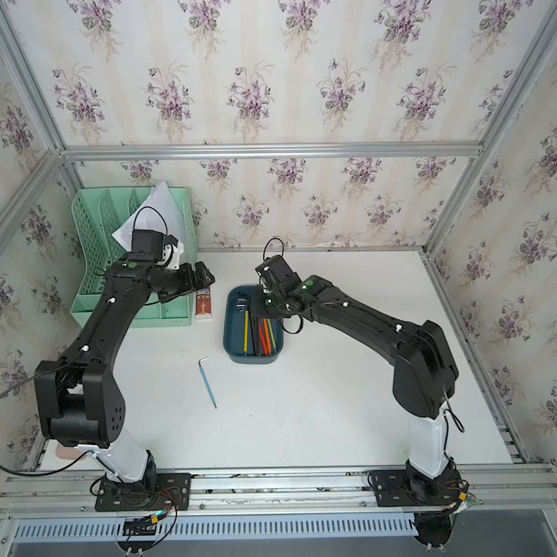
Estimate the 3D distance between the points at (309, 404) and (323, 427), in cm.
6.2
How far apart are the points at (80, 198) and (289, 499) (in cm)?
98.4
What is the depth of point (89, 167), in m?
1.02
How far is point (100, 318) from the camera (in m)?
0.52
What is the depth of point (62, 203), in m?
0.97
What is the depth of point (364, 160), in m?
1.03
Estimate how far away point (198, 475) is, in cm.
77.8
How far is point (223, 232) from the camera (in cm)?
122.4
